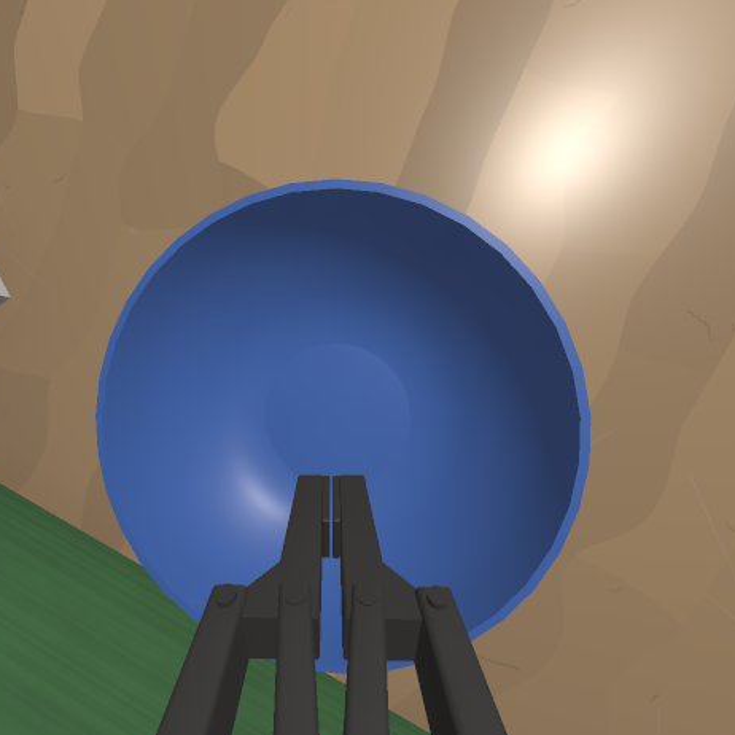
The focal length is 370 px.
Q1. How far left/right, up/down and in/out from the fingertips is the bowl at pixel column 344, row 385?
A1. right by 0.2 inches, up by 0.3 inches, forward by 2.6 inches

Q2. To center the spot at pixel column 314, row 137 on the gripper's axis, what sideways and vertical motion is required?
A) left by 0.4 inches, down by 4.5 inches
B) left by 0.4 inches, up by 4.5 inches
A2. B

Q3. Sideways and up-down adjustment to point the claw at the spot at pixel column 563, row 640?
A) right by 4.3 inches, down by 3.9 inches
B) left by 4.3 inches, up by 3.9 inches
C) right by 4.3 inches, up by 3.9 inches
D) left by 4.3 inches, down by 3.9 inches
A3. A

Q4. In this image, is the spot at pixel column 341, row 433 less than 1 inch from the tips of the fingers?
A) Yes
B) No
A4. B

Q5. How far does the hand need to go straight ahead to be even with the spot at pixel column 314, row 137?
A) 2.3 inches
B) 4.6 inches
C) 9.4 inches
D) 1.1 inches
A5. B

